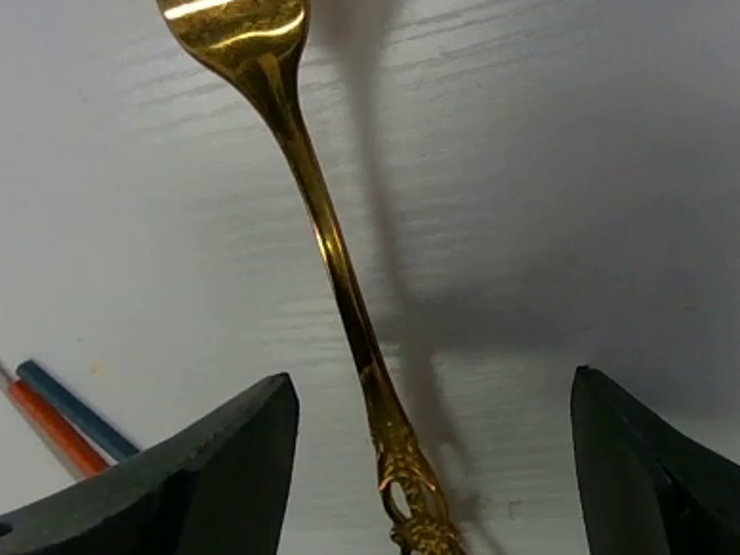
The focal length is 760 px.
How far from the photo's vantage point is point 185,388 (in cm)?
18.7

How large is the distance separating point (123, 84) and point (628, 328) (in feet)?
0.37

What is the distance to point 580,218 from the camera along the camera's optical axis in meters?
0.14

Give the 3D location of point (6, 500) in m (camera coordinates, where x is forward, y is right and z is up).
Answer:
(0.231, -0.105, -0.065)

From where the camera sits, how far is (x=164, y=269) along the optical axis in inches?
6.89

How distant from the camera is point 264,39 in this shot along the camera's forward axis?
12.0cm

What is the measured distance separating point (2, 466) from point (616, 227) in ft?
0.61

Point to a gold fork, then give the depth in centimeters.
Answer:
(313, 208), 13.7 centimeters

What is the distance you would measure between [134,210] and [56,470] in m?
0.09

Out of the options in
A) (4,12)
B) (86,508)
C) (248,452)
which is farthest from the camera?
(4,12)

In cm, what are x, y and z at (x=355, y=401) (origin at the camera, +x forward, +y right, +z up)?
(17.0, -0.3, -2.8)

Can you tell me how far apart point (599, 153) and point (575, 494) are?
7.5 cm

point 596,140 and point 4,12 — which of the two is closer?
point 596,140

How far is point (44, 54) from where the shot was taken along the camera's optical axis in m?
0.17

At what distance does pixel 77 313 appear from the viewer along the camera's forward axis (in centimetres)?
19.1

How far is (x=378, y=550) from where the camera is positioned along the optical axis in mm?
185

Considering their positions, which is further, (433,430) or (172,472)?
(433,430)

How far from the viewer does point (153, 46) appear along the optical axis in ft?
0.51
